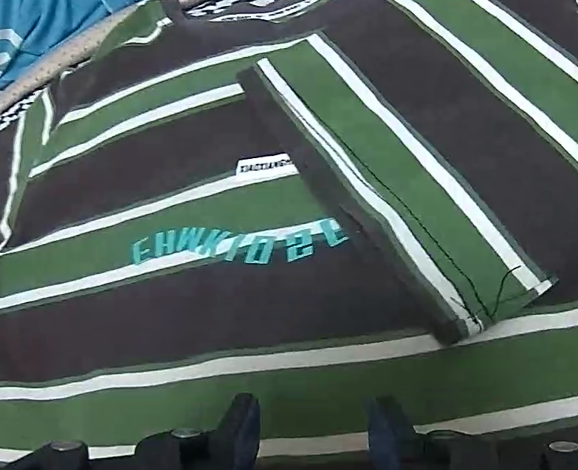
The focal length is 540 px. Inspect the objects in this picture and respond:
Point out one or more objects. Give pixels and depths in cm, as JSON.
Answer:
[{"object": "T-shirt", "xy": [232, 299], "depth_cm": 21.9}]

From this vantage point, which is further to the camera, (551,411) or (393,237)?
(393,237)

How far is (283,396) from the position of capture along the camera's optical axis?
7.43 inches

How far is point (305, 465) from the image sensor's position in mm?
172

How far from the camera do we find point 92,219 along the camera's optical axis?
10.74 inches

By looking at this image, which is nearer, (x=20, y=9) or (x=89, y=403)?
(x=89, y=403)

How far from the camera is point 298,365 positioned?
19.3 centimetres

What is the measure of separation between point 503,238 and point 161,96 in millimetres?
192

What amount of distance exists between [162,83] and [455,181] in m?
0.172

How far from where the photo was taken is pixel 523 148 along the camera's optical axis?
20.0 cm

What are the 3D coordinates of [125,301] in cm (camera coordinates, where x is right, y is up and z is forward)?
(-7.3, -2.9, 23.9)

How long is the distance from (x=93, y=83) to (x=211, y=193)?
136 mm

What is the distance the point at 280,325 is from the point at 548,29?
0.569 ft

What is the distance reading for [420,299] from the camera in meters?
0.185

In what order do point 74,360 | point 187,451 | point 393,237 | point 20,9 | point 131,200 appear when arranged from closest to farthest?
point 187,451 → point 393,237 → point 74,360 → point 131,200 → point 20,9

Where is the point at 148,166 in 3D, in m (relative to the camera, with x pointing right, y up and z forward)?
(-0.071, 0.035, 0.272)

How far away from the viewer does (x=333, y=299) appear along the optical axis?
203 mm

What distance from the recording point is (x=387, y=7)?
260 mm
